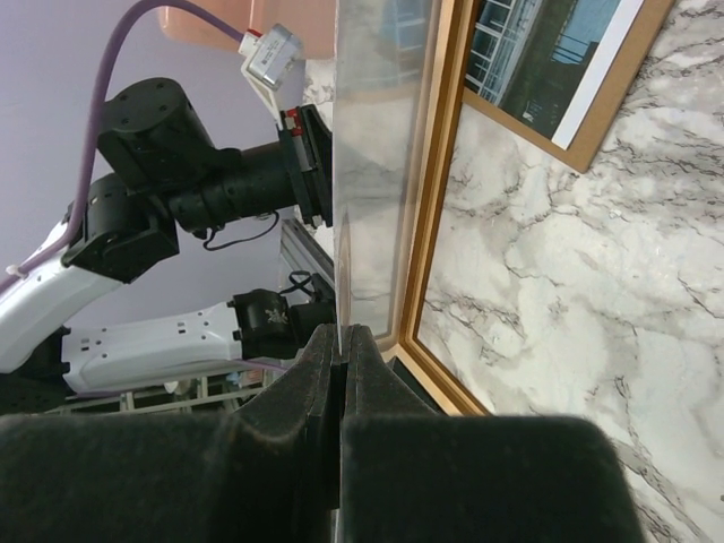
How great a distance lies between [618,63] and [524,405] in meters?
0.24

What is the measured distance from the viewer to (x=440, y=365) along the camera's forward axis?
43.0 centimetres

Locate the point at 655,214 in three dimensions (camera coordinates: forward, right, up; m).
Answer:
(0.238, 0.157, 0.032)

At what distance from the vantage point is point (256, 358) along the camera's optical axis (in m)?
0.57

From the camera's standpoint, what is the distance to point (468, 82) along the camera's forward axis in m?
0.36

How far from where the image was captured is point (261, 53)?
13.15 inches

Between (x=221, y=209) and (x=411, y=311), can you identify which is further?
(x=411, y=311)

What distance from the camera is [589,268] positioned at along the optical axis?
276 mm

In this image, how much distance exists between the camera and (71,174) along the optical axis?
685 millimetres

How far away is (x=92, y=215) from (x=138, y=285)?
50.0cm

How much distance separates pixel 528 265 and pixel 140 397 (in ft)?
8.83

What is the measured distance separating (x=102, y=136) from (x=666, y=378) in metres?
0.38

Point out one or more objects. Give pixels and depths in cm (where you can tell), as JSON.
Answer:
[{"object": "brown backing board", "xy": [522, 126], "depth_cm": 31.3}, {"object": "thin clear pane", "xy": [380, 171]}]

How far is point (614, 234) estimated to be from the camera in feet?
0.85

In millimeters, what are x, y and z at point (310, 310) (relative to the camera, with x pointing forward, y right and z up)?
(618, -75, -51)

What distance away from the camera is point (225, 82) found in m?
0.71

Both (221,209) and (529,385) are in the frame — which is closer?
(529,385)

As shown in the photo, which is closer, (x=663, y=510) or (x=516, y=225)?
(x=663, y=510)
